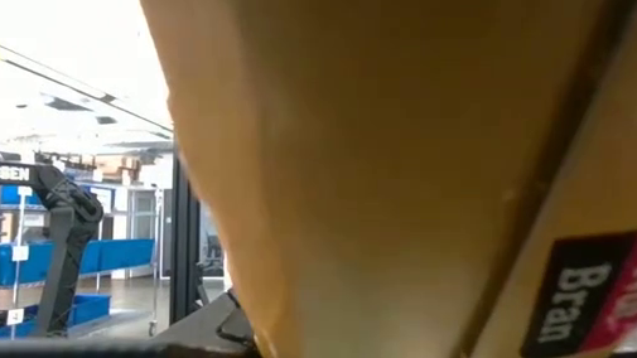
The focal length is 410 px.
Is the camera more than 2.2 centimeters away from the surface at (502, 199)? yep
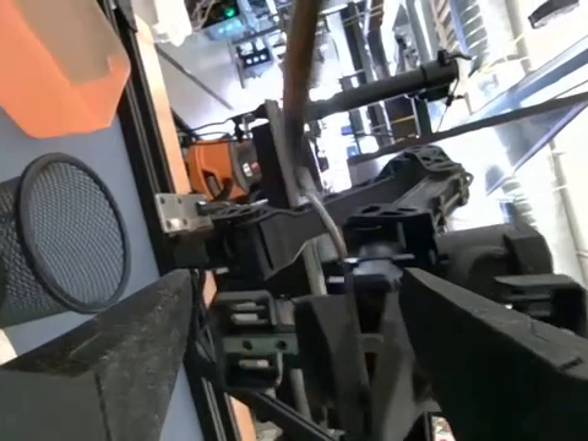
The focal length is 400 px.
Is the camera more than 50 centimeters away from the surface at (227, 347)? nope
